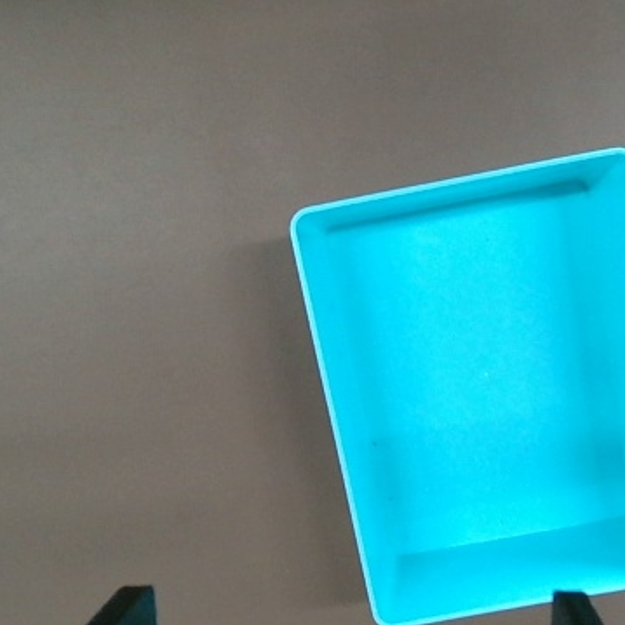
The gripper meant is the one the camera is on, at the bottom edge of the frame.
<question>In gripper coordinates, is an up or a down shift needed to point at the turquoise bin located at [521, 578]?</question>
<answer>down</answer>
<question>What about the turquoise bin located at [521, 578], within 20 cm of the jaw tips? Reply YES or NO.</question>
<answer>NO</answer>
